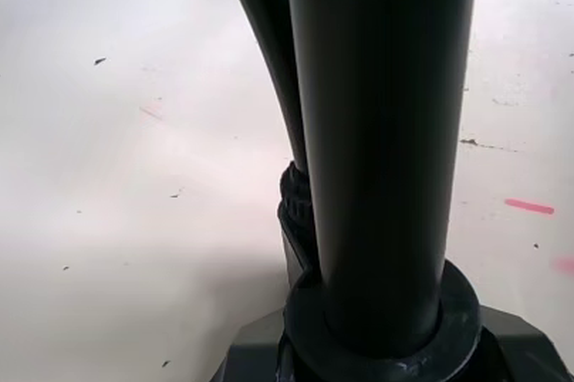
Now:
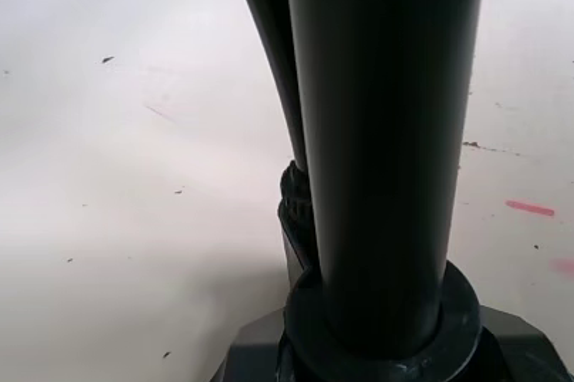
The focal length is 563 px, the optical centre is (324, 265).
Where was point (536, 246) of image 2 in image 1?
[535, 245]
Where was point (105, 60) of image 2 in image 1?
[98, 61]
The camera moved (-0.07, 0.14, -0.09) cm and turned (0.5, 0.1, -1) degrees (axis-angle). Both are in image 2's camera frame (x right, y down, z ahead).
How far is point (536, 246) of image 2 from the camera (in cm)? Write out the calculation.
Match in image 1: (535, 245)
Lens distortion: small
Corrected for the turn = (535, 245) rotated by (-0.5, -0.1, 1) degrees = (534, 254)
Parallax in y = 254 - 246 = 8 px, too small to triangulate
Depth ≈ 12.2 cm
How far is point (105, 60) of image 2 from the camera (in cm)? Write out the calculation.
Match in image 1: (98, 61)
Lens distortion: small
Corrected for the turn = (98, 61) rotated by (-0.5, -0.1, 1) degrees = (101, 62)
Parallax in x = 101 - 105 = -4 px, too small to triangulate
Depth ≈ 16.2 cm
